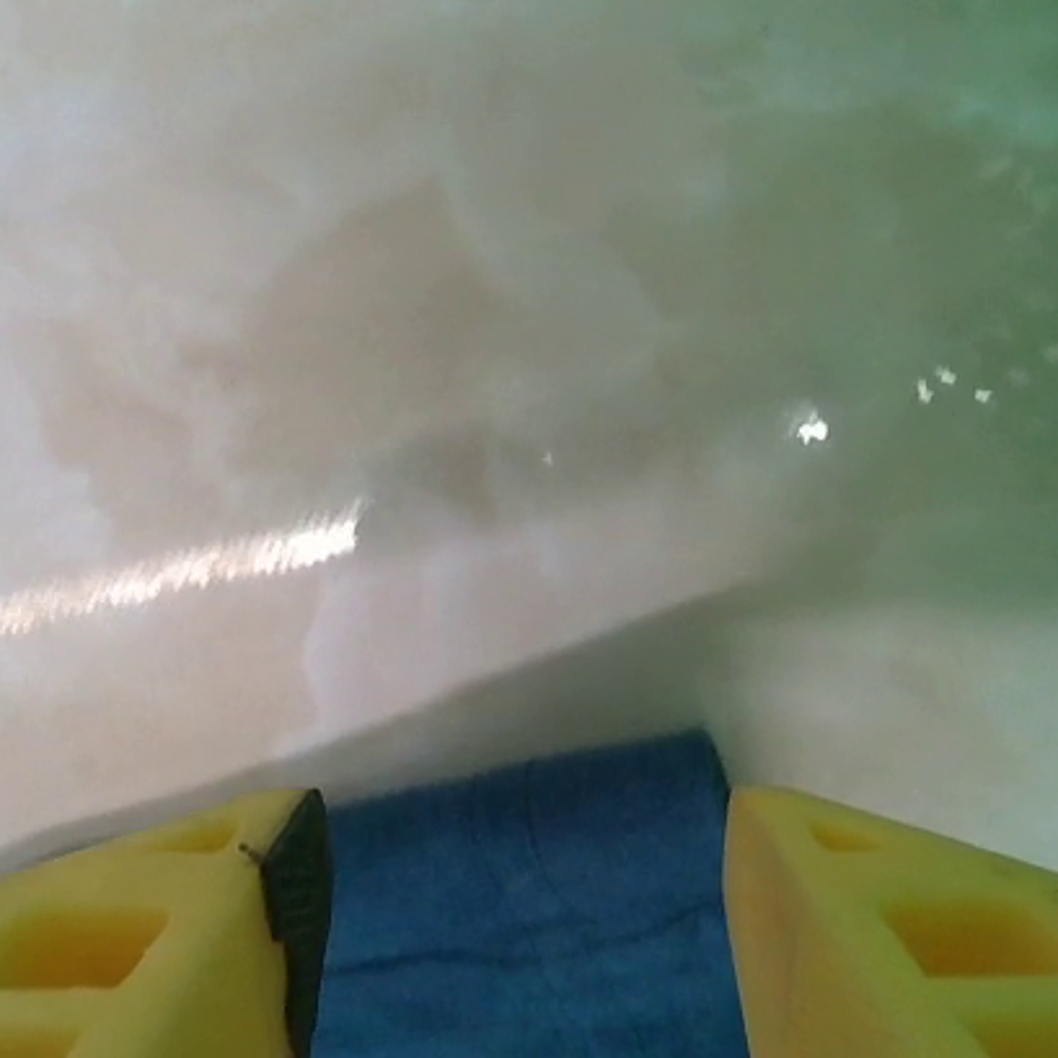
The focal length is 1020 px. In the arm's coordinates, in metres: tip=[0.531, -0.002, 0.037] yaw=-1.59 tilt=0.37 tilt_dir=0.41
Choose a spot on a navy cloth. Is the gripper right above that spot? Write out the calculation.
Navy cloth: at (529, 909)
Spot straight below the gripper: (558, 729)
Offset right in the image ≈ -0.003 m
Offset up in the image ≈ -0.022 m
Image right, in the arm's axes = (cos(yaw), sin(yaw)) = (cos(-1.59), sin(-1.59)) = (-0.019, -1.000)
Image up, in the arm's axes = (-sin(yaw), cos(yaw)) = (1.000, -0.019)
Move = offset right × image right + offset up × image up = -0.003 × (-0.019, -1.000) + (-0.022) × (1.000, -0.019) = (-0.022, 0.003) m
New position = tip + move = (0.531, -0.002) + (-0.022, 0.003) = (0.509, 0.001) m
Distance to move = √((-0.022)² + 0.003²) = 0.022 m
Lined up (within 0.02 m)? 0.022 ≥ 0.02, so no
